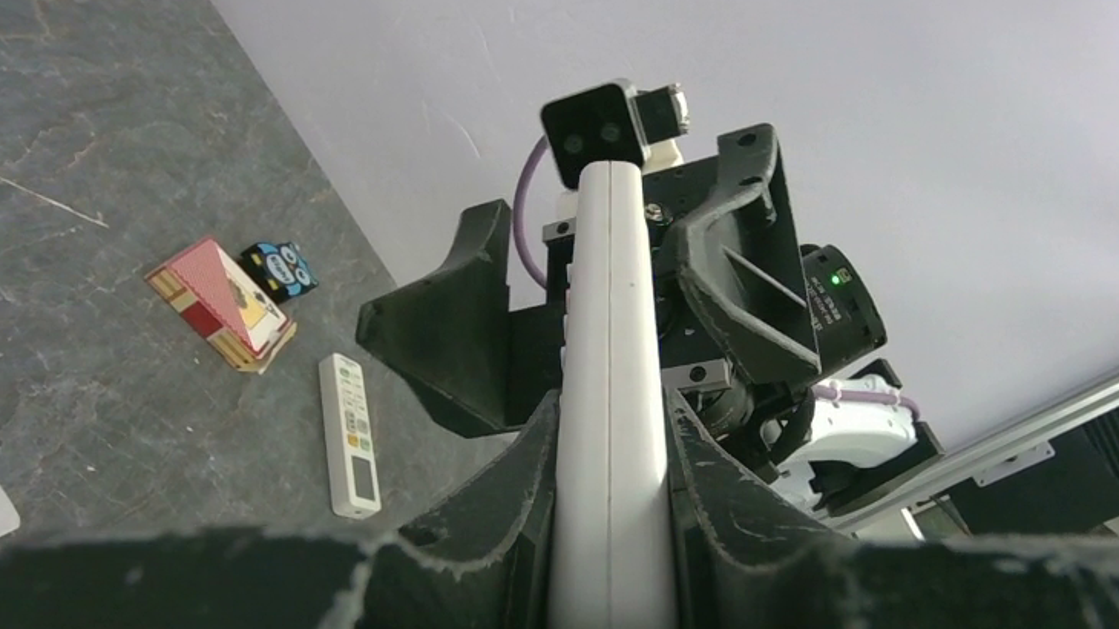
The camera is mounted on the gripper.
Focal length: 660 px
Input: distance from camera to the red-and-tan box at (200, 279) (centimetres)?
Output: Approx. 48.2 cm
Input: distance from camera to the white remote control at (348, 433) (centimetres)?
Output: Approx. 55.1 cm
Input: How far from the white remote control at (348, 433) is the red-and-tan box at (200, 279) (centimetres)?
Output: Approx. 16.3 cm
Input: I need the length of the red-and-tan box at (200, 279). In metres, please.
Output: Approx. 0.097 m
